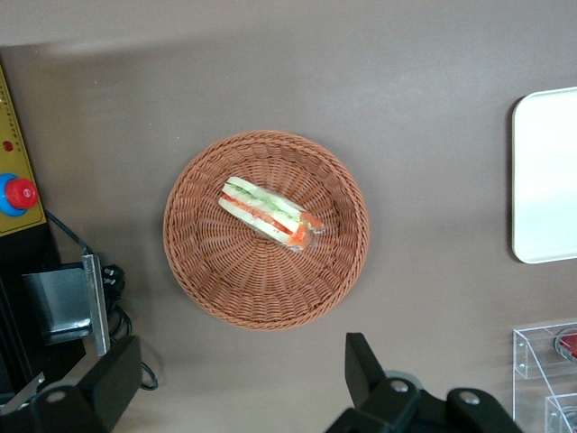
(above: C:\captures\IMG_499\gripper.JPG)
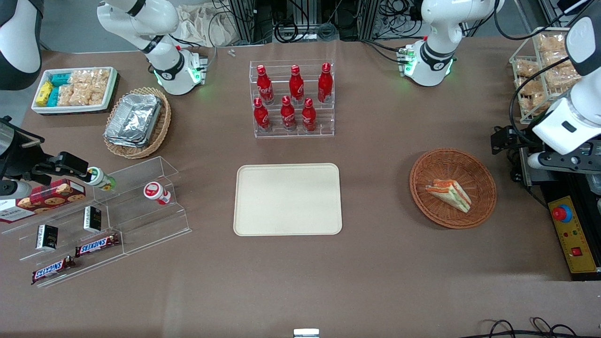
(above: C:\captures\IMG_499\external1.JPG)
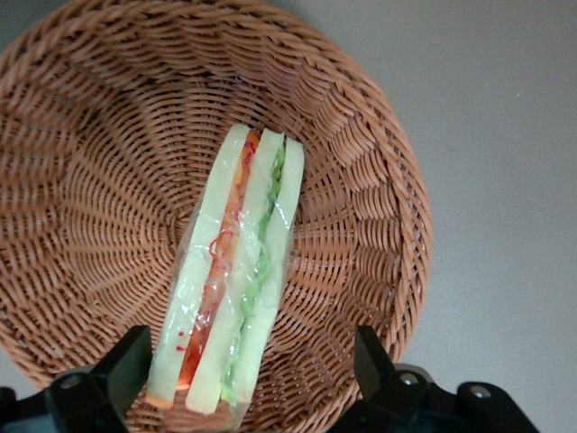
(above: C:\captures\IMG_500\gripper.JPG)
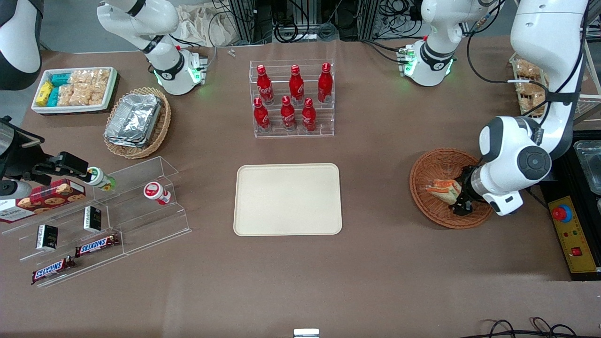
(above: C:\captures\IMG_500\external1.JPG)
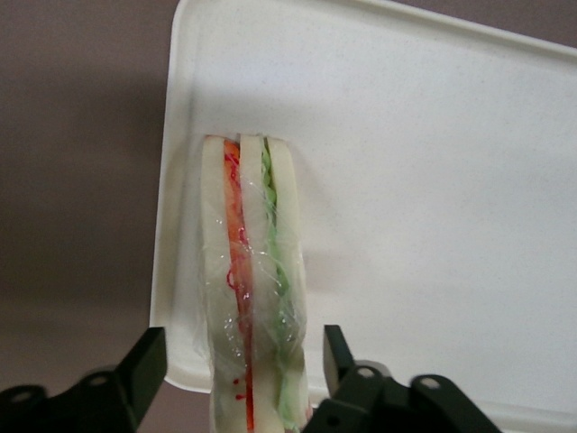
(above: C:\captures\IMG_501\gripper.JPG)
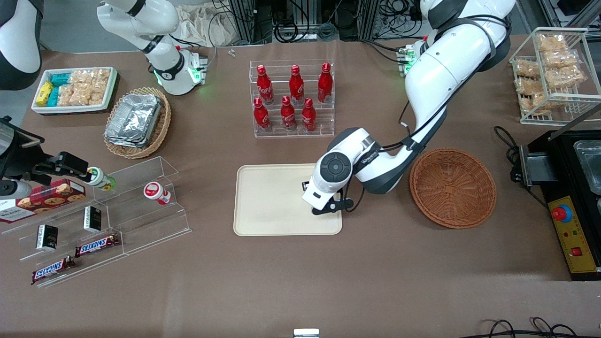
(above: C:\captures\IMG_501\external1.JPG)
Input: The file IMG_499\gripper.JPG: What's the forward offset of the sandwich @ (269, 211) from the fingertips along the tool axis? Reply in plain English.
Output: Close to 11.2 inches.
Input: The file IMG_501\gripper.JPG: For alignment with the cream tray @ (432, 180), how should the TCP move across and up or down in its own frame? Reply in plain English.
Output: You'd go 4.0 inches right and 2.6 inches up.
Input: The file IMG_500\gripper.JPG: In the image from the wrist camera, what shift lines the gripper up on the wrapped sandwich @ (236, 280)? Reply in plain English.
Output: That's 0.5 inches left and 1.0 inches up.
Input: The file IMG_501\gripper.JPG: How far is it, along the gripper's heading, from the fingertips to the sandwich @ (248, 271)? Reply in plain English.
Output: Approximately 0.4 inches.
